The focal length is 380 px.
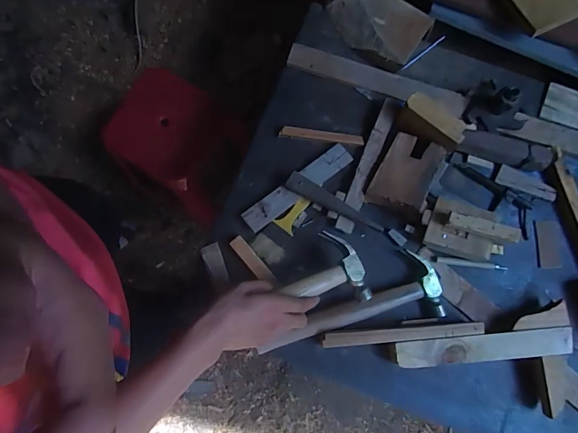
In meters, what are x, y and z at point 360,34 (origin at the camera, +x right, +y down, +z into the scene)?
(0.138, -0.349, 0.740)

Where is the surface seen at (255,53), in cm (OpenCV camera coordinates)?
(-12.9, -63.3, 149.6)

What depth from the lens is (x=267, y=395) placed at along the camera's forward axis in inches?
52.20

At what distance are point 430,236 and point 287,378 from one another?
0.916 meters

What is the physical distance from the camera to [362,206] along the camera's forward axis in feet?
2.217

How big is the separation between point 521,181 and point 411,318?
1.085ft

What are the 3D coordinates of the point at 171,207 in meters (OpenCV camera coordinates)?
(-0.417, -0.031, 1.357)

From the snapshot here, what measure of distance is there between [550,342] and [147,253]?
123.4cm

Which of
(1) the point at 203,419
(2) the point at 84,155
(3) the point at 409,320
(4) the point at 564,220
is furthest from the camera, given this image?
(2) the point at 84,155

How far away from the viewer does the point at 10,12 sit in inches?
63.65

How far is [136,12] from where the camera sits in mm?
1520

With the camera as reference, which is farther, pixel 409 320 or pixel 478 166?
pixel 478 166

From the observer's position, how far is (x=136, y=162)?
1.031 m

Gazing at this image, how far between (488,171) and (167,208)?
40.50 inches

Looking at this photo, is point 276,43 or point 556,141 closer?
point 556,141

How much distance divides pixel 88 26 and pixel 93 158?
1.889ft

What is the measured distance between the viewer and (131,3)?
156.6cm

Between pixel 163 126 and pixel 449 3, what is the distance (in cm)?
74.1

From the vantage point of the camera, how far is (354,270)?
582 mm

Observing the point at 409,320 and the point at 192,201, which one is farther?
the point at 192,201

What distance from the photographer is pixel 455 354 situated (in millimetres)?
595

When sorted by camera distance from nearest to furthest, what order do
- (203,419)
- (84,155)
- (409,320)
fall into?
(409,320)
(203,419)
(84,155)

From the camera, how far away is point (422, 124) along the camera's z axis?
0.657m
